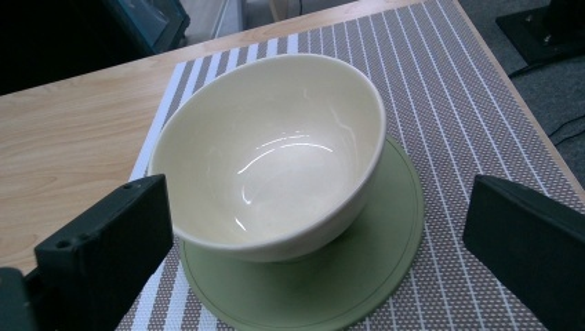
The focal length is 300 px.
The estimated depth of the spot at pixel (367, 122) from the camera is 6.2 inches.
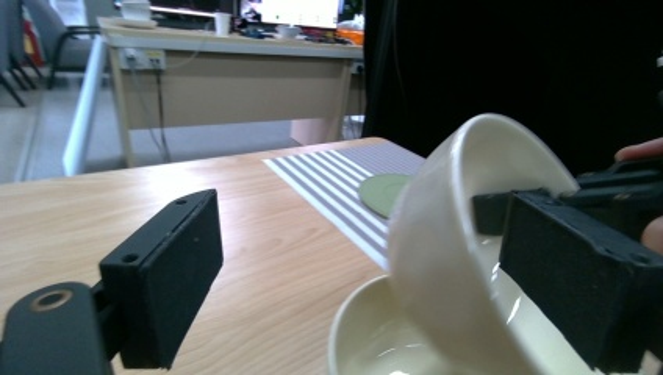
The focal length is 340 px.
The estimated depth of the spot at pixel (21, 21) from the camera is 109.6 inches.
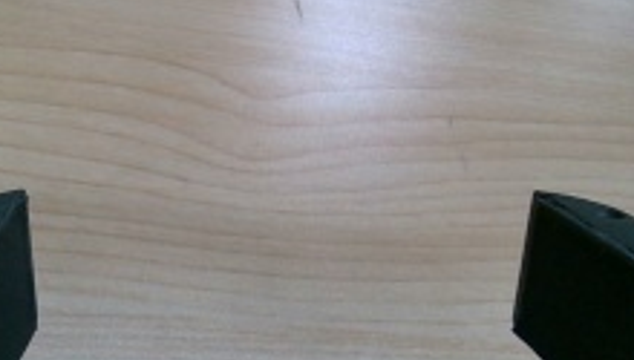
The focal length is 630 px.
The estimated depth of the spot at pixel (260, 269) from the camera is 5.7 inches.
